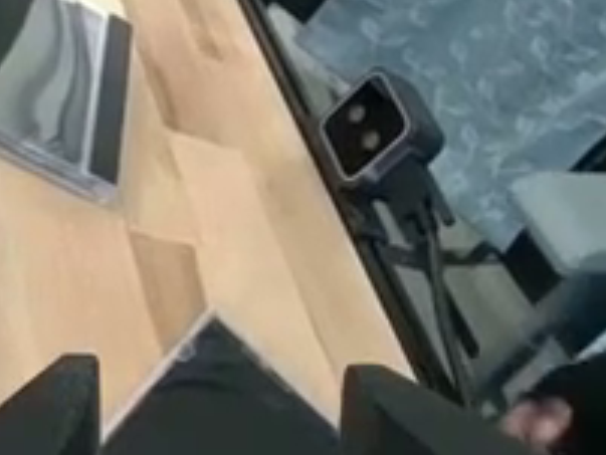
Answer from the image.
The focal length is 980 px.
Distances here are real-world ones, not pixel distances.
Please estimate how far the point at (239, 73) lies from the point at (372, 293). Estimated: 13.8 cm.
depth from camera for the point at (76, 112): Roughly 37.9 cm from the viewpoint.
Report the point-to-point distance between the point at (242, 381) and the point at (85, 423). About 25.4 cm apart.
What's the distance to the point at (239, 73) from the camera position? It's 49.7 cm away.
